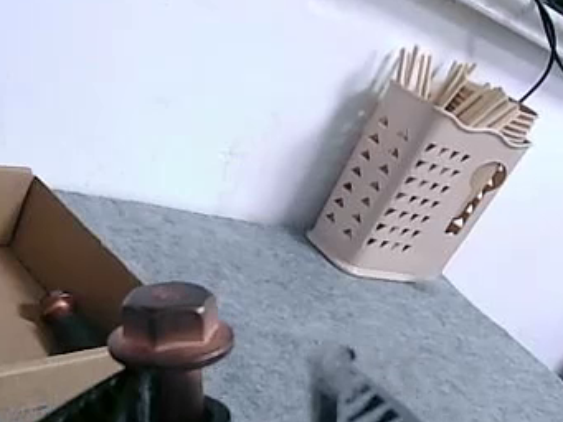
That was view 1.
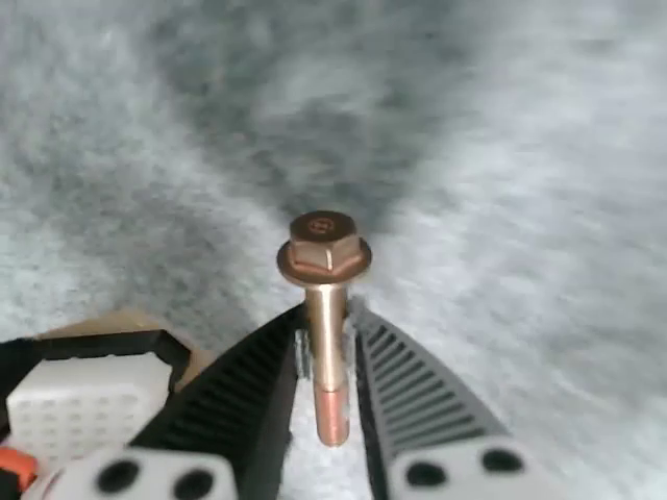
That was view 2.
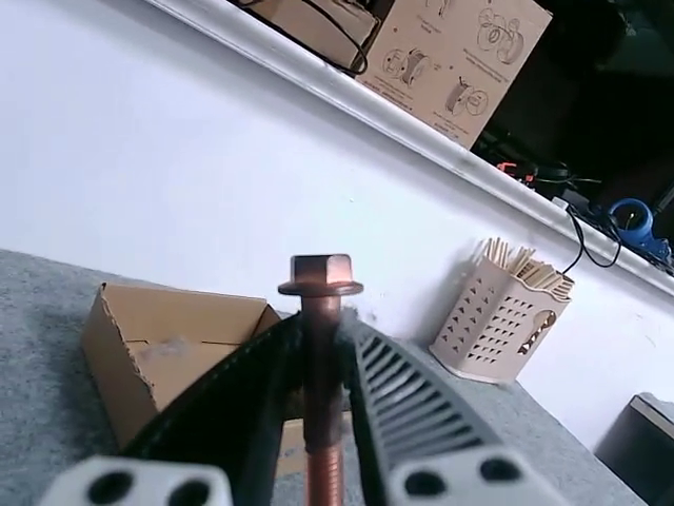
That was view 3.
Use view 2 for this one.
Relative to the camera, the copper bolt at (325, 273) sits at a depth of 10.7 centimeters.
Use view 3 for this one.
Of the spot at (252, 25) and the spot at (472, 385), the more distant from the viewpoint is the spot at (472, 385).
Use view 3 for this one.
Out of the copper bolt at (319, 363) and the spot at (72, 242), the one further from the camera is the spot at (72, 242).
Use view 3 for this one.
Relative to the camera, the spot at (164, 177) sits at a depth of 44.7 centimeters.
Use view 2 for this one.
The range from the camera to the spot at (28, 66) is 11.7 centimeters.
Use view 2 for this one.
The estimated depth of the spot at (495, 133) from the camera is 11.1 centimeters.
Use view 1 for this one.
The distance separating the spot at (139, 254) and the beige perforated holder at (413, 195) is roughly 27.1 centimeters.
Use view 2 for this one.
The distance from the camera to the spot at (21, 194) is 13.9 centimeters.
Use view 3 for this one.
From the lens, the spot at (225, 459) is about 8.1 centimeters away.
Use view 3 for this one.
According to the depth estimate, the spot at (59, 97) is 38.4 centimeters from the camera.
